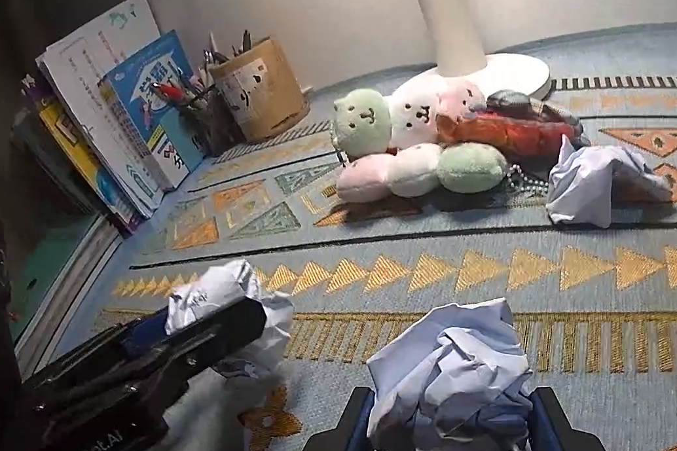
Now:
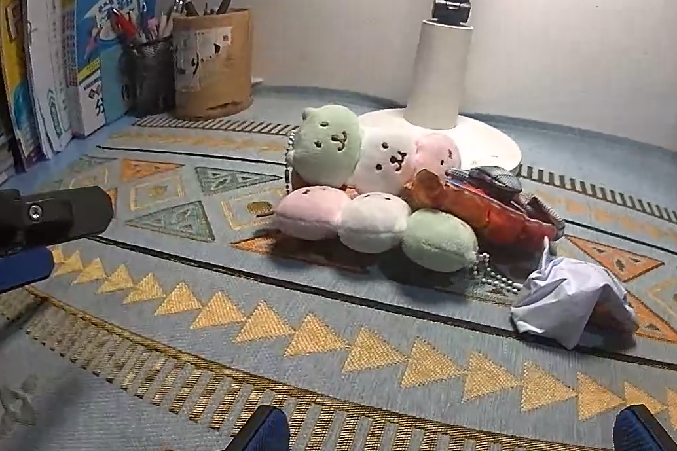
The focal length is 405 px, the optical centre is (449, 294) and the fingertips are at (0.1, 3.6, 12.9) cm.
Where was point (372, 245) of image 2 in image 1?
[417, 189]
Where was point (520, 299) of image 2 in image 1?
[550, 195]
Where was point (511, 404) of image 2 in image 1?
[550, 286]
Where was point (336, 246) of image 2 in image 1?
[393, 199]
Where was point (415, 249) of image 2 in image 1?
[448, 180]
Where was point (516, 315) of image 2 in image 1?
[550, 210]
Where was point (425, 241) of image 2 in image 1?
[452, 170]
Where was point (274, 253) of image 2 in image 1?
[348, 220]
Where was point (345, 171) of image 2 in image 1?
[383, 138]
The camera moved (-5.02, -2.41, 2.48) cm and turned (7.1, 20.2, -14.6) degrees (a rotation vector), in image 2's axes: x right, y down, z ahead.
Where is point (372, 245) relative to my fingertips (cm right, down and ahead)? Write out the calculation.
Same point in image 1: (417, 189)
Lens distortion: small
With the camera's turn undone = (417, 189) rotated by (-7.1, -20.2, 14.6) degrees = (291, 211)
Disparity in x = 291 − 372 = -81 px
Pixels from centre = 291 − 449 = -158 px
Depth = (focal length × move right − pixels from centre × move ahead) / disparity = (405 × (-5.02) − (-158) × 2.48) / (-81) = (-2033.1 − (-391.84)) / (-81) = -1641.26 / (-81) = 20.3 cm
Right of the camera = (x − centre x) × depth / focal length = (372 − 449) × 20.3 / 405 = -3.9 cm
Down from the camera = (y − centre y) × depth / focal length = (245 − 294) × 20.3 / 405 = -2.5 cm
From the fingertips = (right, down, depth) − fingertips = (-3.9, -2.5, 20.3) − (0.1, 3.6, 12.9) = (-4.0, -6.1, 7.4) cm
Would closing now pinch that exact spot? no
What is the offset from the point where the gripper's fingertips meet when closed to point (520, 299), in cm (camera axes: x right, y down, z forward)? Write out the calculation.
Same point in image 1: (550, 195)
Lens distortion: small
With the camera's turn undone = (550, 195) rotated by (-7.1, -20.2, 14.6) degrees = (420, 258)
Disparity in x = 420 − 520 = -100 px
Pixels from centre = 420 − 449 = -29 px
Depth = (focal length × move right − pixels from centre × move ahead) / disparity = (405 × (-5.02) − (-29) × 2.48) / (-100) = (-2033.1 − (-71.92)) / (-100) = -1961.18 / (-100) = 19.6 cm
Right of the camera = (x − centre x) × depth / focal length = (520 − 449) × 19.6 / 405 = 3.4 cm
Down from the camera = (y − centre y) × depth / focal length = (299 − 294) × 19.6 / 405 = 0.2 cm
From the fingertips = (right, down, depth) − fingertips = (3.4, 0.2, 19.6) − (0.1, 3.6, 12.9) = (3.3, -3.4, 6.7) cm
Would closing now pinch that exact spot? no
